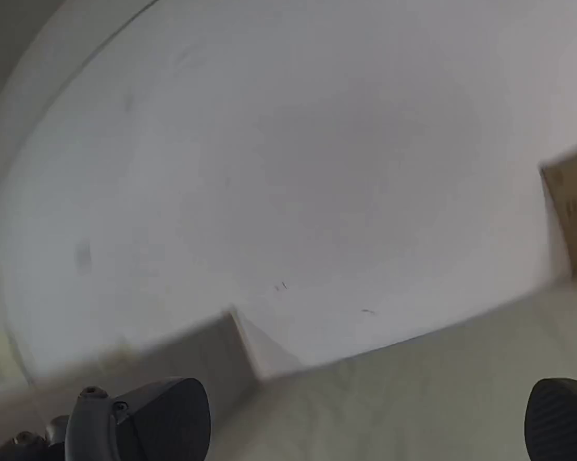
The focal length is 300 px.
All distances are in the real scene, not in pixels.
How far from the spot at pixel (174, 221) is the spot at pixel (424, 276)?
about 48.9 inches

From where this photo was taken, how far away is the spot at pixel (379, 198)?
about 45.7 inches

Between the spot at pixel (280, 46) and the spot at pixel (525, 208), which is further from where the shot was taken?
the spot at pixel (280, 46)

What is the depth value of the spot at pixel (174, 221)?
about 59.6 inches

